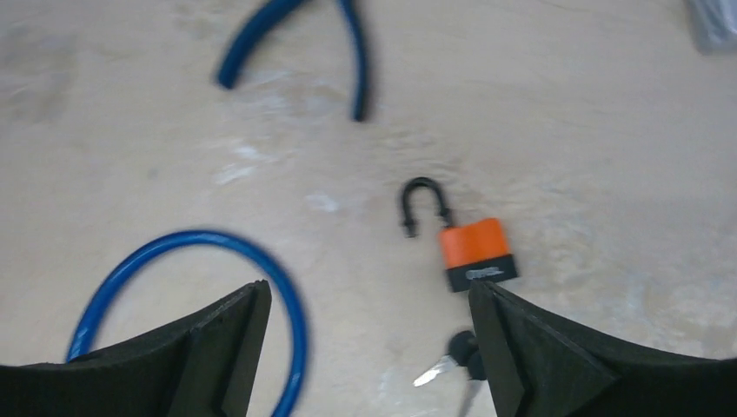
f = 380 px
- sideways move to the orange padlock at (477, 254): right: 2.7 inches
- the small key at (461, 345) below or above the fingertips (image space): below
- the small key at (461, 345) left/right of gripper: right
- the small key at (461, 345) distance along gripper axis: 1.2 inches
